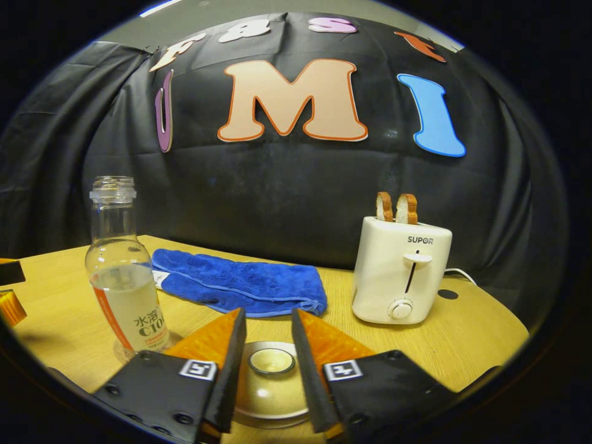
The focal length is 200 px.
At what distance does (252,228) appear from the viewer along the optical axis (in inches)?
20.81

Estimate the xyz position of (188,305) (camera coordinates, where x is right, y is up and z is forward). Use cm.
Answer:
(-17.2, -15.5, 25.8)

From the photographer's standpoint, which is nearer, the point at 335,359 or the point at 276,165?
the point at 335,359

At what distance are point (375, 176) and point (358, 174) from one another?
0.141ft

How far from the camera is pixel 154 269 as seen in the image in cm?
33.0

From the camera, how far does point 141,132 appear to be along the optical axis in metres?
0.53

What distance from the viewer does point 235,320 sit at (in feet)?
0.37

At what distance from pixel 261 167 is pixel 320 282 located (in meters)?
0.34

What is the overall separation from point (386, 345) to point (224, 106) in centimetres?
69.6

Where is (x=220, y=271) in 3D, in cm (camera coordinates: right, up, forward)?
(-15.2, -11.3, 36.6)

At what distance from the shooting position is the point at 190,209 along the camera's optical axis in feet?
1.80

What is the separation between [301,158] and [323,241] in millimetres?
240

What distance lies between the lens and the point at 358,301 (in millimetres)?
268

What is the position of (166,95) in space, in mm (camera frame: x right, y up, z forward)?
(-373, 445, 374)

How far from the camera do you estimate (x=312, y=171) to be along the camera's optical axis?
459 mm

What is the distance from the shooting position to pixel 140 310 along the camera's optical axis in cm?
10.5

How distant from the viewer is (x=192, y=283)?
11.78 inches

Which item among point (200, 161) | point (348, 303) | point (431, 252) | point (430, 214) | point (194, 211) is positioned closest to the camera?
point (431, 252)

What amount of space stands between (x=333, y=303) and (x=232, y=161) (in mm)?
455

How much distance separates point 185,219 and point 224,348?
1.917 ft

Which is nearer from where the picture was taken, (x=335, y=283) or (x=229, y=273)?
(x=229, y=273)

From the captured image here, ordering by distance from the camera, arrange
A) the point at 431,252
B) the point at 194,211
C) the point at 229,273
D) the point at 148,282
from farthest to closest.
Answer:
the point at 194,211 → the point at 229,273 → the point at 431,252 → the point at 148,282

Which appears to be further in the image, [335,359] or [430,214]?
[430,214]
